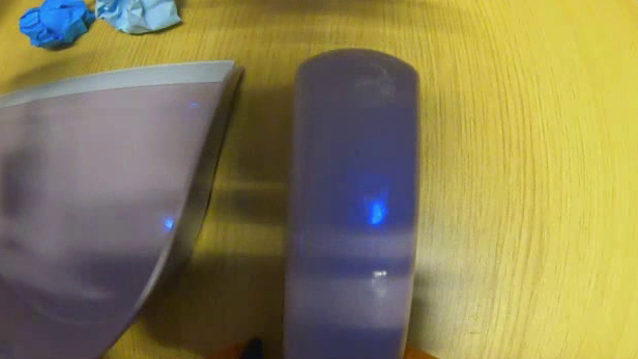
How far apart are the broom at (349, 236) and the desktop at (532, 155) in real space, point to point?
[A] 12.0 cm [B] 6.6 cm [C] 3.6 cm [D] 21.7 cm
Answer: [A] 12.0 cm
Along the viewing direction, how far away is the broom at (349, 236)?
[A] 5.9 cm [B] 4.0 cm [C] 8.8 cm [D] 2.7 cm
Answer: [C] 8.8 cm
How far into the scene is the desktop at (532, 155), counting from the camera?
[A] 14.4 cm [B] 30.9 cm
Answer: [A] 14.4 cm
